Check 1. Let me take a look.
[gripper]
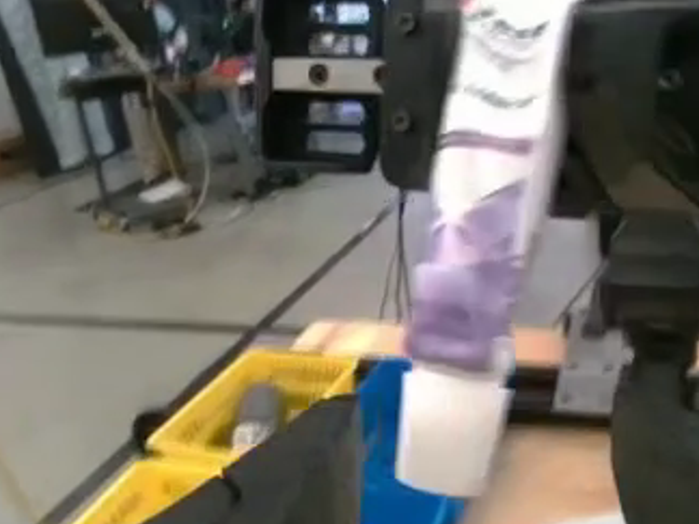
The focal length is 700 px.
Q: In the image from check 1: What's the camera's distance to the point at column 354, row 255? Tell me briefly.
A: About 3.5 meters.
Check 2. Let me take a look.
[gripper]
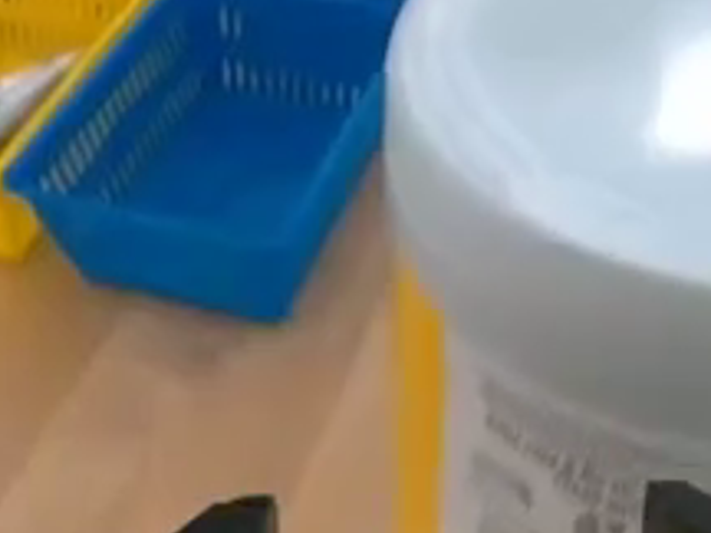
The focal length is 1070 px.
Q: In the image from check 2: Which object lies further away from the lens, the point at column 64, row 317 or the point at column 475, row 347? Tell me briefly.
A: That's the point at column 64, row 317.
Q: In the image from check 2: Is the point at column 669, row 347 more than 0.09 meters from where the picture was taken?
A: Yes.
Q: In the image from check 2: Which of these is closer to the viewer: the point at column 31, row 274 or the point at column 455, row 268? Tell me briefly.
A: The point at column 455, row 268, I think.
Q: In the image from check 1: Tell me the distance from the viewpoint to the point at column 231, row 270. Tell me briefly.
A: The depth is 3.5 meters.
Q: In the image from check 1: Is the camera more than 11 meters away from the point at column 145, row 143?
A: No.
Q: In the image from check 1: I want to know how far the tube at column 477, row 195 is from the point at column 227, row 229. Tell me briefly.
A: I'd say 4.1 meters.
